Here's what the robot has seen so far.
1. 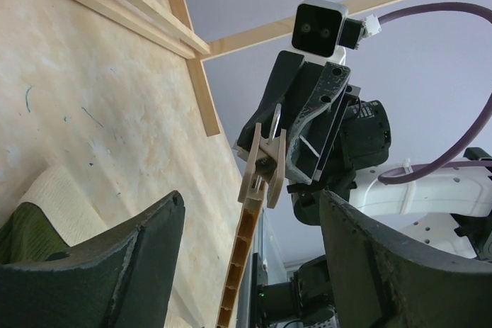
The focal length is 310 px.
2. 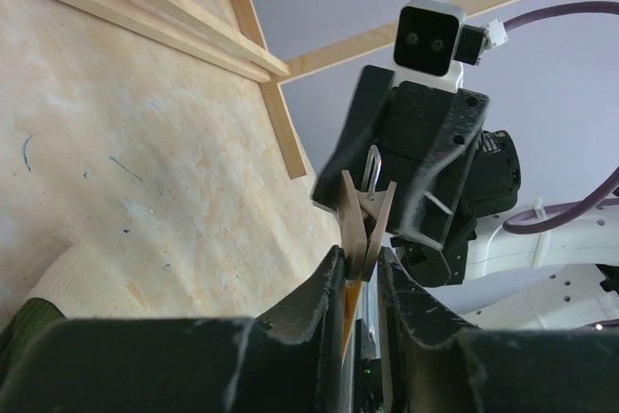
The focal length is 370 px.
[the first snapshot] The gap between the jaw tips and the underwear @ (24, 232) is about 0.11 metres.
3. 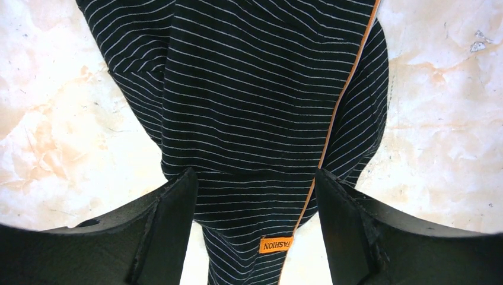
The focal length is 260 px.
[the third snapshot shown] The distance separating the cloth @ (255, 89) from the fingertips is 0.05 metres.
